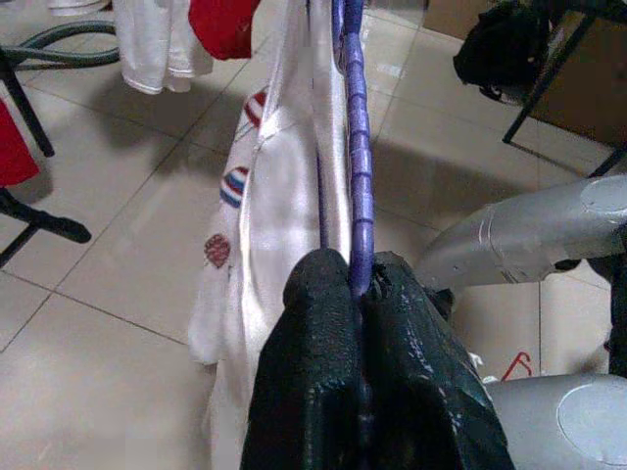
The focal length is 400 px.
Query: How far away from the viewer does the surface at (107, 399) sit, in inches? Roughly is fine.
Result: It's 30 in away.
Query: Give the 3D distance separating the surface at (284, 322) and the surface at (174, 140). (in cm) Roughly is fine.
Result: approx 119 cm
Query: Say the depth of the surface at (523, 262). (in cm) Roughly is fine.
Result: Roughly 44 cm from the viewpoint.
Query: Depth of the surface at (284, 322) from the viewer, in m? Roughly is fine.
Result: Maybe 0.07 m.
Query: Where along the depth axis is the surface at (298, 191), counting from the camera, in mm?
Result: I'd say 158 mm.
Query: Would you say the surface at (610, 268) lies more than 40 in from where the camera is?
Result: No
